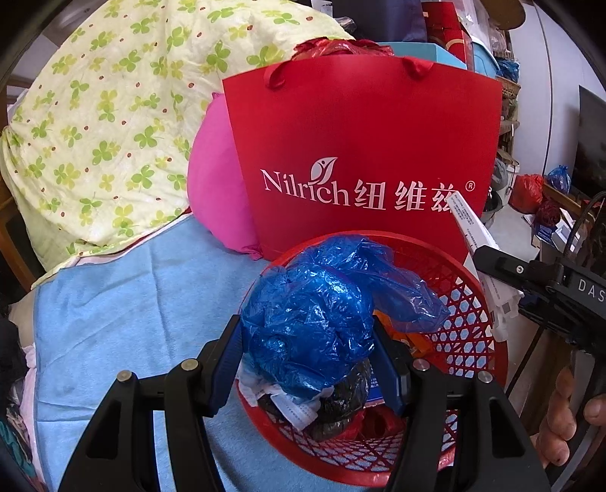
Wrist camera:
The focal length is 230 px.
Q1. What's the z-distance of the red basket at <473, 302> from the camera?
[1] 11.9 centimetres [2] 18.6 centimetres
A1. 2

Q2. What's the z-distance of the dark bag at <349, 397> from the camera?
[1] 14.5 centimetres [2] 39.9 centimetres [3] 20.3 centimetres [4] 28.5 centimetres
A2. 1

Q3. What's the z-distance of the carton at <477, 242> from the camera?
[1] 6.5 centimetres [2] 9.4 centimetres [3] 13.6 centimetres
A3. 3

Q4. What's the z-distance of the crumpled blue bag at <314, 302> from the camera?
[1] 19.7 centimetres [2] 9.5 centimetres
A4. 2

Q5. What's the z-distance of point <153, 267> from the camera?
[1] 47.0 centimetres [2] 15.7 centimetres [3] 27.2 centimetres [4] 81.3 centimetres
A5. 1

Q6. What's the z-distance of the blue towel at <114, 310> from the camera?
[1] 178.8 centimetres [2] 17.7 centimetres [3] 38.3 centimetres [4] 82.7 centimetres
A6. 3

